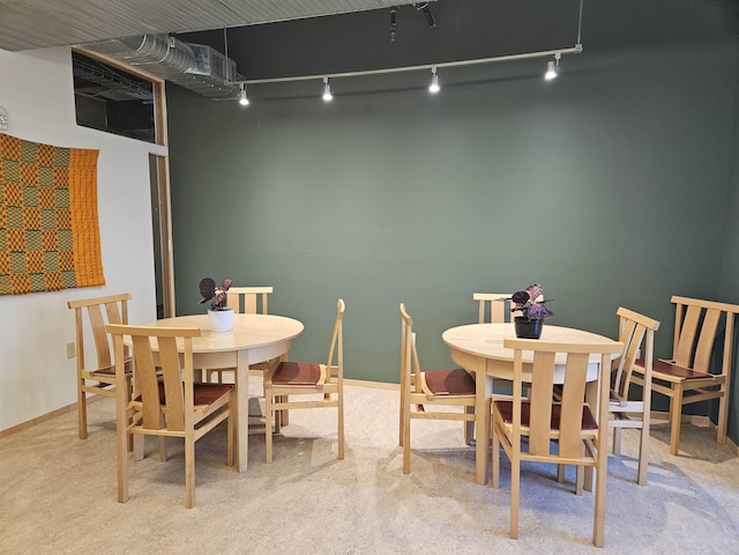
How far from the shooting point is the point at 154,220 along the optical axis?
14.1 feet

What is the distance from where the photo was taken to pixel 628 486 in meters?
2.41

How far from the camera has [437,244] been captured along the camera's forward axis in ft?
12.2

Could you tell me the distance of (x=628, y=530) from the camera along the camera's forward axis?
80.0 inches

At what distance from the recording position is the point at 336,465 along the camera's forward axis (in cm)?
260

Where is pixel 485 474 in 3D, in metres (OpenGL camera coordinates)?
(0.64, -1.09, -2.40)

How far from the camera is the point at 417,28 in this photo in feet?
11.9

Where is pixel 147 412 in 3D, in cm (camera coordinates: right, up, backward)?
(-113, -69, -222)

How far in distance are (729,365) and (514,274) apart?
149 centimetres

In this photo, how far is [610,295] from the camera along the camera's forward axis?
336 centimetres

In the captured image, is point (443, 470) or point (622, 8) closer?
point (443, 470)

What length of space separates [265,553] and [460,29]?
148 inches

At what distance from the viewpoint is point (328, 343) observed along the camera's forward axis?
4082 millimetres

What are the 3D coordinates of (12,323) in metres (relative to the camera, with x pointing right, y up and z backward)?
(-2.44, -0.31, -2.98)

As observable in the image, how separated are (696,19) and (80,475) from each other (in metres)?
4.91

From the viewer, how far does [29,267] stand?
306 cm

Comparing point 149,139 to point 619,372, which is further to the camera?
point 149,139

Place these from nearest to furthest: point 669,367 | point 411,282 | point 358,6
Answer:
point 358,6, point 669,367, point 411,282

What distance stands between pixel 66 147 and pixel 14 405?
190 centimetres

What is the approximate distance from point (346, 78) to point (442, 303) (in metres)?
2.14

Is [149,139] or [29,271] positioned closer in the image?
[29,271]

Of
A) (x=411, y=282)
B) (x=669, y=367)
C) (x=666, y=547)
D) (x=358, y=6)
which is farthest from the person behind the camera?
(x=411, y=282)

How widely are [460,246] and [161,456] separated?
8.63 feet
